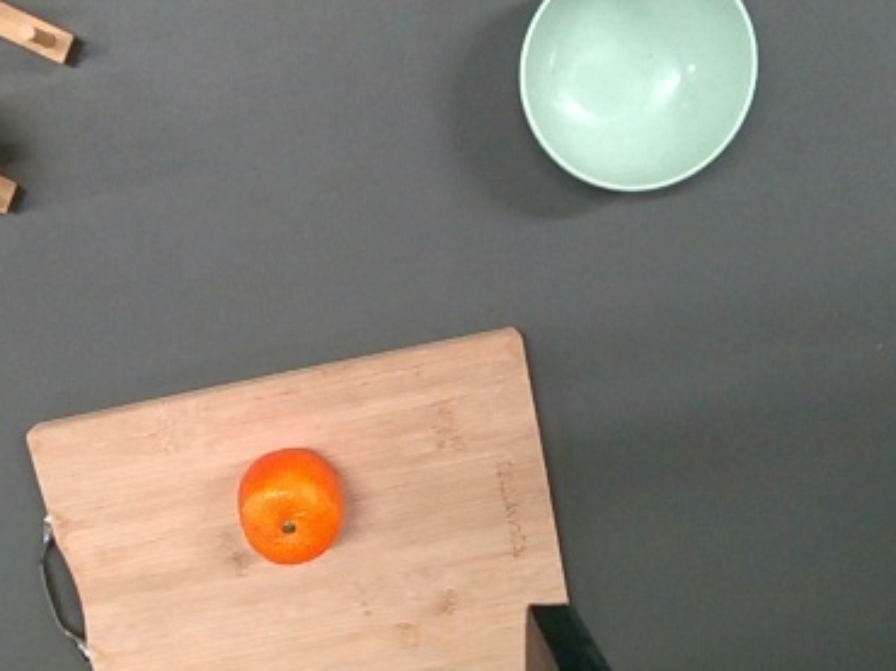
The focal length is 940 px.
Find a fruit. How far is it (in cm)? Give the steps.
Pixel: (289, 490)
Opposite edges: (290, 449), (290, 563)
Size in the image = 563 - 449 = 114 px
Physical size: about 7.0 cm
Depth = focal length * physical size / size in the image = 940 * 7.0 / 114 = 57.7 cm
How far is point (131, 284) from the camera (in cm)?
61.1
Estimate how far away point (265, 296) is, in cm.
61.1
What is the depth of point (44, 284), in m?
0.611
